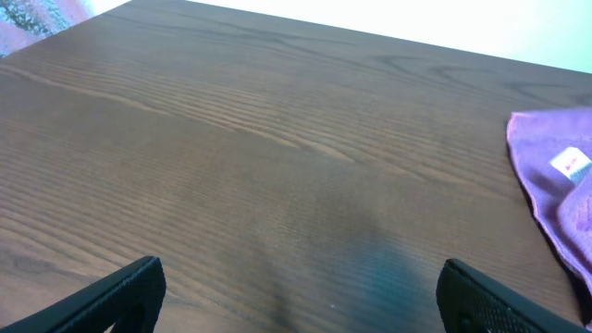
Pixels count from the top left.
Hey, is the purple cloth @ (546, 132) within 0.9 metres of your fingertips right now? yes
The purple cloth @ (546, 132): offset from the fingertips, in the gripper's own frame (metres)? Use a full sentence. The TCP reaches the purple cloth @ (546, 132) after a tool-frame translation of 0.308 metres right, 0.052 metres down and 0.281 metres forward.
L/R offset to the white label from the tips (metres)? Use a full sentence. Seen from the wrist camera, the white label is offset from the fingertips by 0.304 metres right.
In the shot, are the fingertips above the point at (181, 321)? Yes.
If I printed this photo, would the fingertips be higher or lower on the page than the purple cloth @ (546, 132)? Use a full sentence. The fingertips are lower in the photo.
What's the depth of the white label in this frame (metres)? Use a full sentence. The depth of the white label is 0.332 metres.
